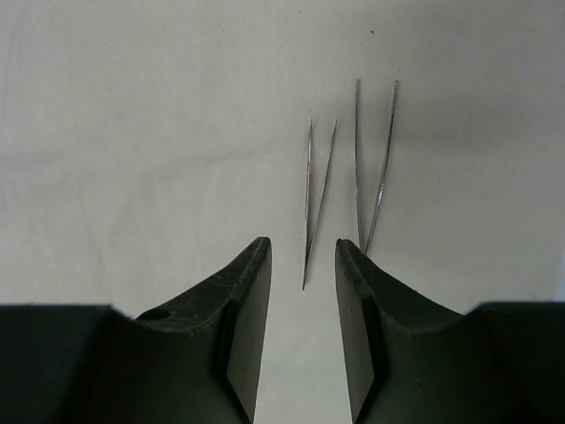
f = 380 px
Give me the fingertip distance to the pointed tweezers near (310, 135). -> About 8.7 cm
